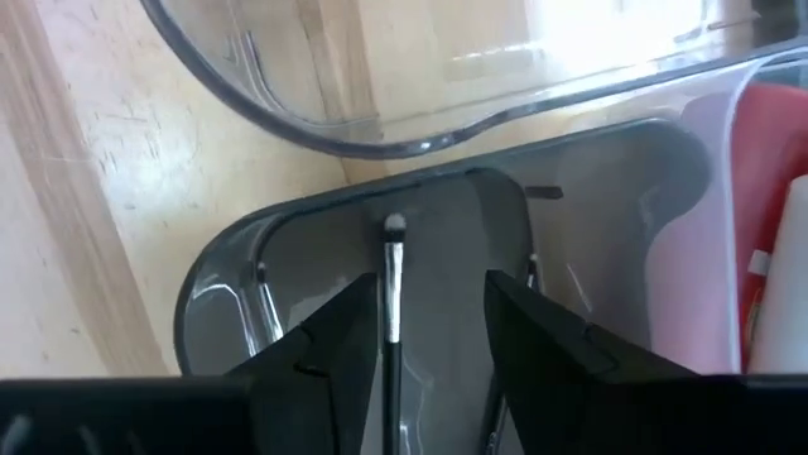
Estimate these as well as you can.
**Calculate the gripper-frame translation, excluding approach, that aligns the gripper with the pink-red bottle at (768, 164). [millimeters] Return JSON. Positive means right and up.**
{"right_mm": 132, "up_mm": 22}

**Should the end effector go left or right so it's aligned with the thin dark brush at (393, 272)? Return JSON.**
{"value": "left"}

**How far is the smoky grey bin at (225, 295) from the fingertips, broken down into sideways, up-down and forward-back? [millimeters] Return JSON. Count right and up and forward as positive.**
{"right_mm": -78, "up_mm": -25, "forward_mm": 41}

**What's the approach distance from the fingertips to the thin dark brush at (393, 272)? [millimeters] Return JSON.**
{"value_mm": 60}

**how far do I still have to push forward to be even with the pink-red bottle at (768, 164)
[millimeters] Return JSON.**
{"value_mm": 61}

